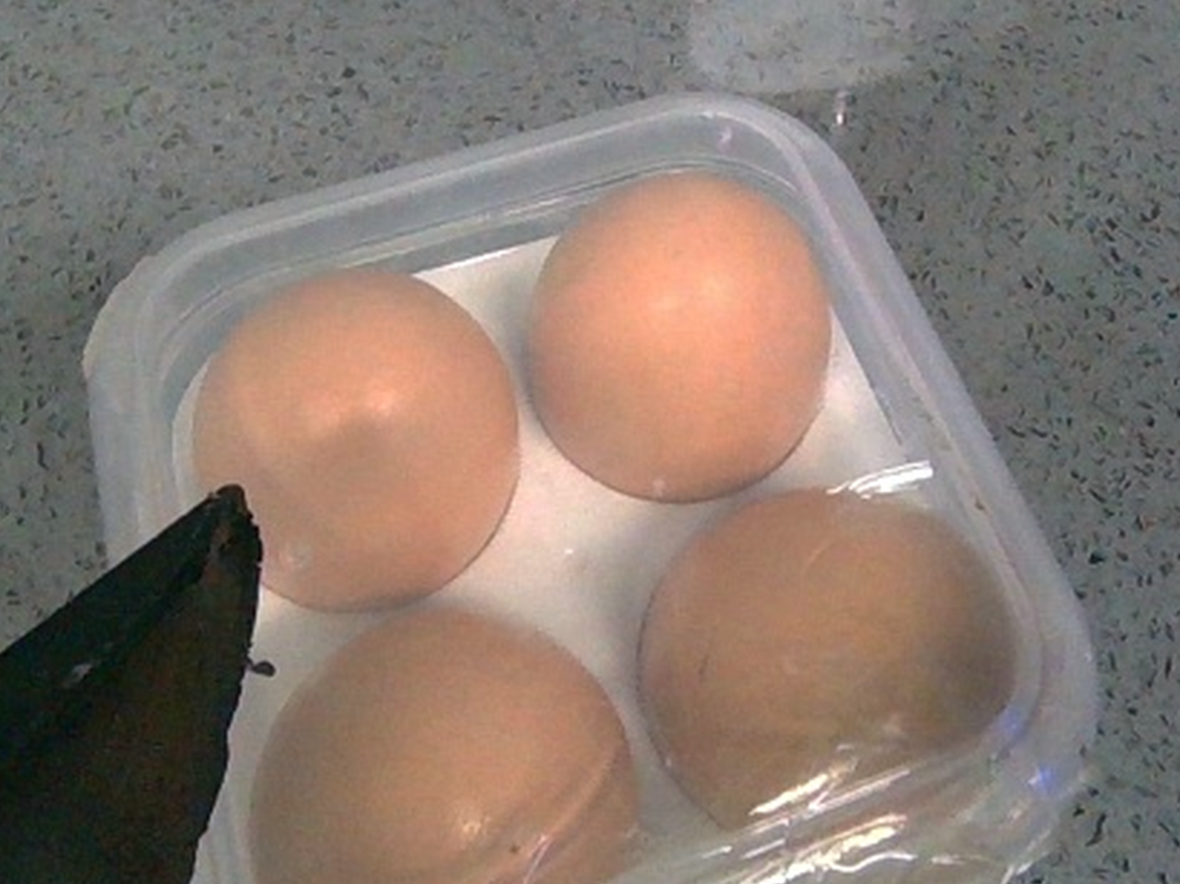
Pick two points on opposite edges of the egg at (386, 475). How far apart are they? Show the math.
Actual size: about 3.8 cm
Edges: (273, 297), (451, 577)
Size in pixels = sqrt((451 - 273)^2 + (577 - 297)^2) = 332 px
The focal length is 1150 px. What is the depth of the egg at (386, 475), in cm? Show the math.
Distance from the camera = focal length * actual size / size in pixels = 1150 * 3.8 / 332 = 13.2 cm
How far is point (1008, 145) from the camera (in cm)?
23.1
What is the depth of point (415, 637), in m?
0.119
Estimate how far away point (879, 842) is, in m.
0.121
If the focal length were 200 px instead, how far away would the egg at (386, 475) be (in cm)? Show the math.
Distance from the camera = focal length * actual size / size in pixels = 200 * 3.8 / 332 = 2.3 cm
